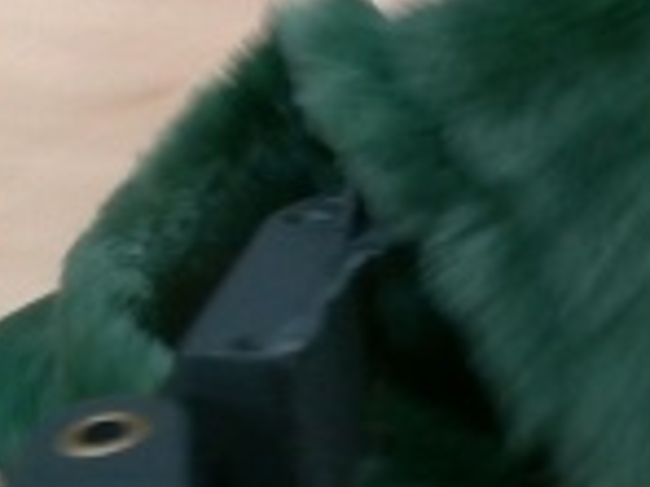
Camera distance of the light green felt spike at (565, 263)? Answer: I don't see the light green felt spike anywhere in the frame.
